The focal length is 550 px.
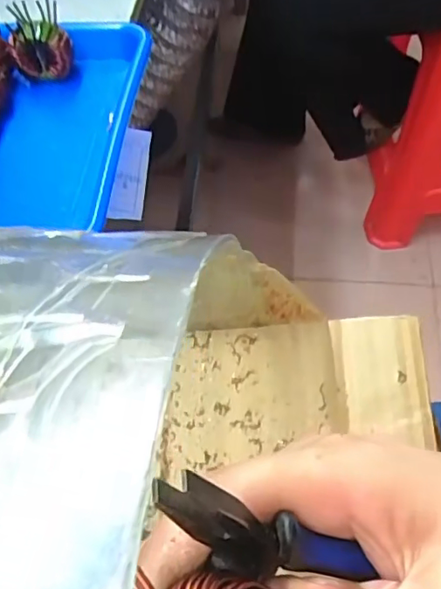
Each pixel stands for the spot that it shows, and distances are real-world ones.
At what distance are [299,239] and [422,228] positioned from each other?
11.60 inches

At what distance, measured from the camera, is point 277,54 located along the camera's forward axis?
109.7cm

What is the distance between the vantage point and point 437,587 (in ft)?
0.47

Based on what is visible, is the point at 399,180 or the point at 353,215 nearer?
the point at 399,180

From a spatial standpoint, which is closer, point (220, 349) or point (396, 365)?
point (396, 365)

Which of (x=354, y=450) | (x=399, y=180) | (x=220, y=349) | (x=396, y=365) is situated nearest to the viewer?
(x=354, y=450)

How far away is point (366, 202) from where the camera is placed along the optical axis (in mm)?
1246

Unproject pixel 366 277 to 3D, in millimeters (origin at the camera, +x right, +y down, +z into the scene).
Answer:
(321, -37, 1214)

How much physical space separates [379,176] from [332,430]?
102.1 cm

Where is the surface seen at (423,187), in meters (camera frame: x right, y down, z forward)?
(0.401, -0.211, 1.097)

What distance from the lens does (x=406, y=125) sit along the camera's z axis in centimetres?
107.1

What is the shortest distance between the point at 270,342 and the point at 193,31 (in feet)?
2.94

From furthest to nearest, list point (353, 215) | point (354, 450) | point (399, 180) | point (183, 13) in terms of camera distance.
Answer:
point (353, 215)
point (399, 180)
point (183, 13)
point (354, 450)

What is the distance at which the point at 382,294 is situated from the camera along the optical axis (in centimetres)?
118.2

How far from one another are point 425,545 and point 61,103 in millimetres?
450

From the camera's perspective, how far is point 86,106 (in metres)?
0.48

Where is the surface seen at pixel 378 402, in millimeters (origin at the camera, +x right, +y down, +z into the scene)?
(79, 54, 272)

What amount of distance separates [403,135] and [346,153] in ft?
0.51

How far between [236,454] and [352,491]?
0.431 ft

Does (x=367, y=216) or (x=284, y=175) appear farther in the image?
(x=284, y=175)

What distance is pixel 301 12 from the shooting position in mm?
989

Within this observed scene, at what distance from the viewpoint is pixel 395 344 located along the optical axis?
0.917ft

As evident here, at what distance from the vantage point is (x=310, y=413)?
0.916 ft
